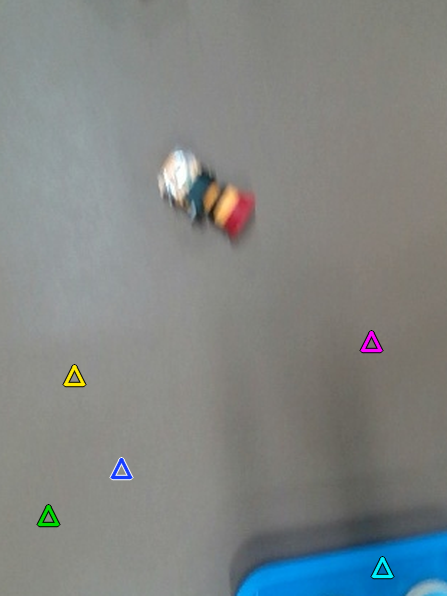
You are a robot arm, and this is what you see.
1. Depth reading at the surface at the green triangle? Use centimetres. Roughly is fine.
46
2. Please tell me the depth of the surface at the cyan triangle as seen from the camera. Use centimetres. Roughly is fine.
50
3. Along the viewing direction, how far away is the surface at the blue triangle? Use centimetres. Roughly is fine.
47
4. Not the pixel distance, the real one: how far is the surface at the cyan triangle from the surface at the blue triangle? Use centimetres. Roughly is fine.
26
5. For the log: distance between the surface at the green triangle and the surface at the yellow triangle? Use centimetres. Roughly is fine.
12
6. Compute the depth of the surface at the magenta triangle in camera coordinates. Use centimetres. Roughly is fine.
51
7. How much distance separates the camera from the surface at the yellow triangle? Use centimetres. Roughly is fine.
47
